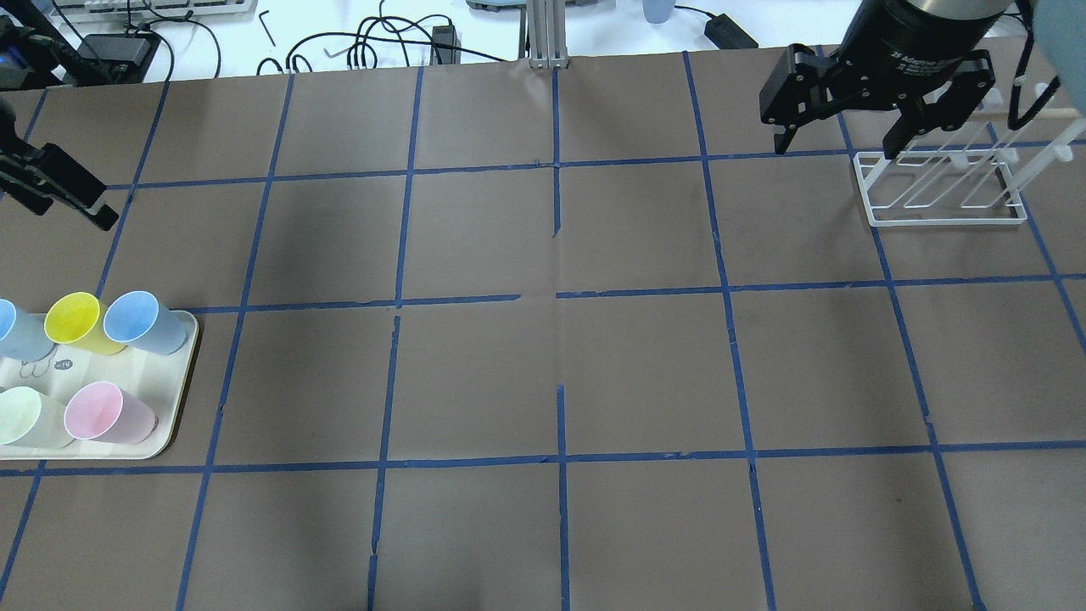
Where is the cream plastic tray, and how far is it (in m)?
(85, 449), 0.821 m
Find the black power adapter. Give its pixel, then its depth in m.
(720, 30), 1.164 m
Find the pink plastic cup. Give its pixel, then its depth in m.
(97, 412), 0.804 m
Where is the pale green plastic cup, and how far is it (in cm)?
(28, 417), 80.0 cm
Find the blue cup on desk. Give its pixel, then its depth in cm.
(655, 11), 118.3 cm
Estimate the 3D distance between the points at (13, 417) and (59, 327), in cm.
12.9
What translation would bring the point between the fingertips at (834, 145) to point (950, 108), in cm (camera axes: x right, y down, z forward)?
6.2, -1.3, -5.7
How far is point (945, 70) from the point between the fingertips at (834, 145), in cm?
13.5
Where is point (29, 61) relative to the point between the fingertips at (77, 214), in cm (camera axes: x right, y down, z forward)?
4.0, -11.7, -10.4
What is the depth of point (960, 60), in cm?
37.2
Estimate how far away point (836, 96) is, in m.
0.44
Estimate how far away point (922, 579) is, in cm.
70.8
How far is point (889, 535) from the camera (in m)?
0.73
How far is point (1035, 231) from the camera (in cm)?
88.7
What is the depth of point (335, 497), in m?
0.78
